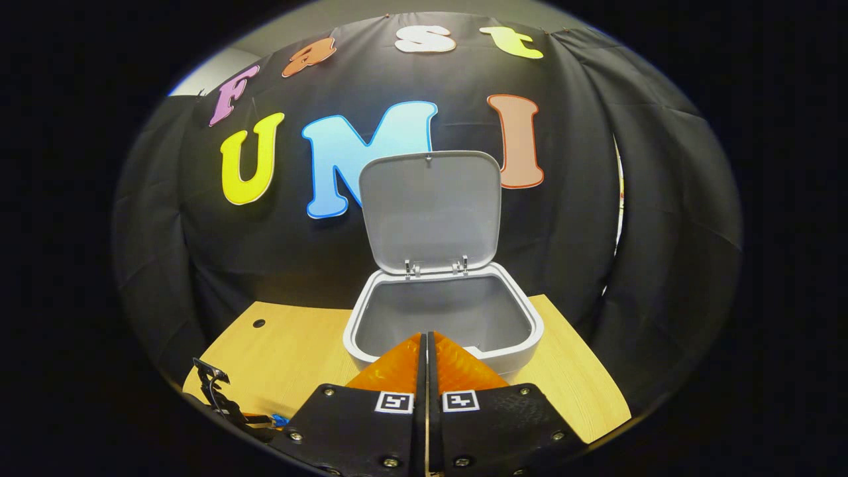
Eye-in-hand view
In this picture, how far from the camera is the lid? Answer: 27.8 centimetres
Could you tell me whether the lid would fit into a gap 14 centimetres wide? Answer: no
